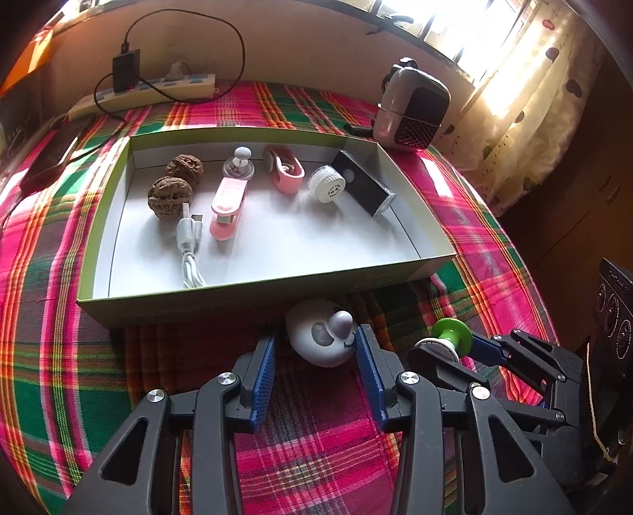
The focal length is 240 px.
What's the range from the camera to the surface at x=230, y=148? Reply in plain English.
The distance from the camera to the surface at x=230, y=148 is 0.184 meters.
Point to the plaid cloth, then give the depth in m.
x=309, y=444, 0.103 meters
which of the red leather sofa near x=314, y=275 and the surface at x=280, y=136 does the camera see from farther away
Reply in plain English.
I'd need a view that shows the red leather sofa, and this one doesn't.
